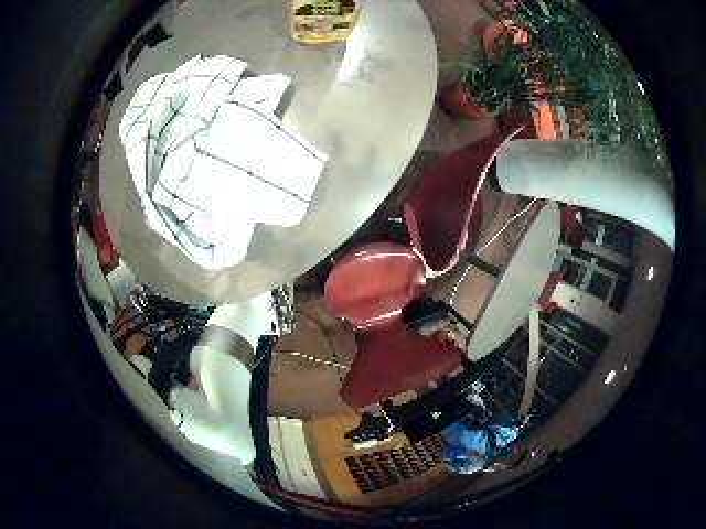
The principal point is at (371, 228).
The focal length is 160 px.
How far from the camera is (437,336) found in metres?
1.117

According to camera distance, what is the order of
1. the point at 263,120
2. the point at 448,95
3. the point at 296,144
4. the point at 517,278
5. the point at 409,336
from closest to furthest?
1. the point at 263,120
2. the point at 296,144
3. the point at 517,278
4. the point at 409,336
5. the point at 448,95

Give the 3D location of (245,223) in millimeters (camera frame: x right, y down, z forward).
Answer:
(-149, 3, 165)

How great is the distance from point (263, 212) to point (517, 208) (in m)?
2.490

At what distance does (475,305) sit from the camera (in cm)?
184.3

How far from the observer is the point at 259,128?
12.7 centimetres

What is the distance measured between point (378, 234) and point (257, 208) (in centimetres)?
98.2

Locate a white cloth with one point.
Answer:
(210, 164)

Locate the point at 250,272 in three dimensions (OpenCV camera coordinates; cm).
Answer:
(-18.5, 7.7, 20.9)

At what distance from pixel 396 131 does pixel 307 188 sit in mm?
154

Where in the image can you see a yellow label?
[323,20]

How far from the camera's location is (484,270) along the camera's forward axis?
88.6 cm

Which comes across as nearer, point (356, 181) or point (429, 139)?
point (356, 181)

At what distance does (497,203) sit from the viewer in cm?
149.7

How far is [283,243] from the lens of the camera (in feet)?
0.711

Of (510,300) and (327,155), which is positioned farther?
(510,300)

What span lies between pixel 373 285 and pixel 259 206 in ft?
2.068

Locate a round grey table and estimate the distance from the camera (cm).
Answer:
(376, 122), 21.9 cm

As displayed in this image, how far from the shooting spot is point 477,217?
56.13 inches

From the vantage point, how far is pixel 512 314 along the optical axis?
577 mm
